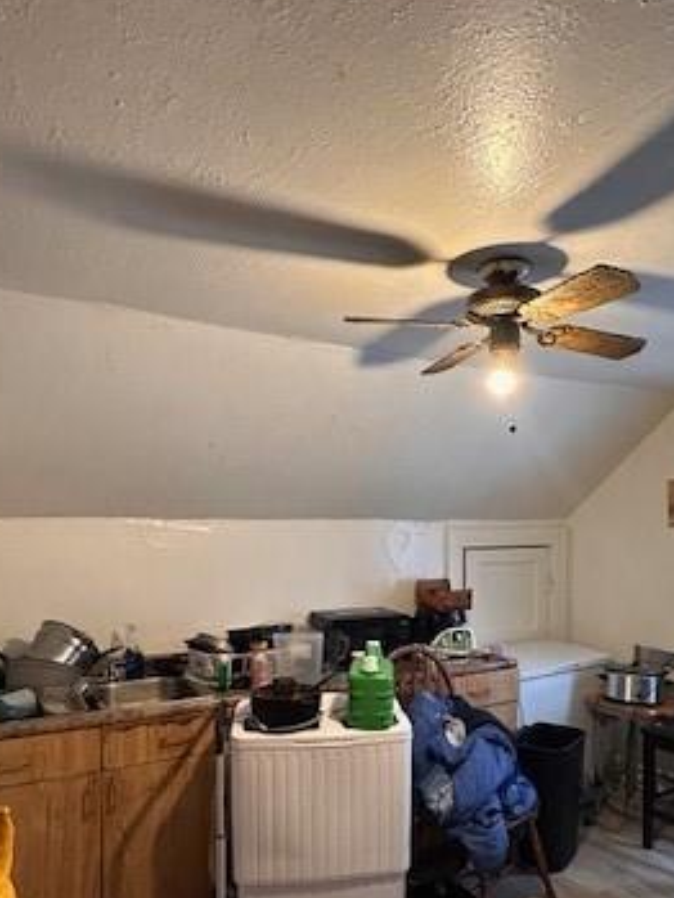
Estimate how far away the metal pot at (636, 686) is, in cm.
357.6
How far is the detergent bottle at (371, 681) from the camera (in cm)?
236.1
